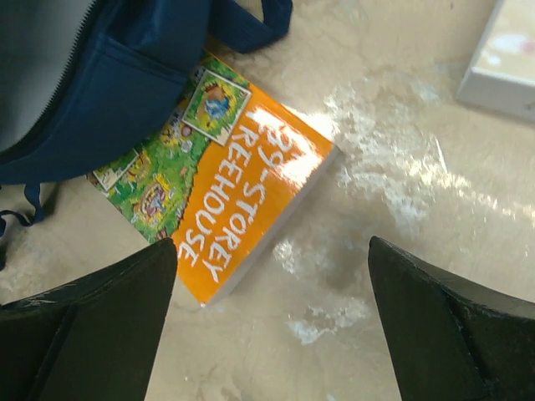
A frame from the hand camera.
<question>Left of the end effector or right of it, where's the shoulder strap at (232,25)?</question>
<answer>Looks like left.</answer>
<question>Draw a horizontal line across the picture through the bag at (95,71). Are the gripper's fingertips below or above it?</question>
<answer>The gripper's fingertips appear below the bag at (95,71) in the picture.</answer>
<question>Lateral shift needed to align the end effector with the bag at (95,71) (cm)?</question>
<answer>Probably 8 cm left.</answer>
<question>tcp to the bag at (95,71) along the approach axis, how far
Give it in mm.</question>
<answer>It's 68 mm.</answer>
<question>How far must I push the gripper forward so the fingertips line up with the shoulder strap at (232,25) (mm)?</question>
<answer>Around 135 mm to go.</answer>
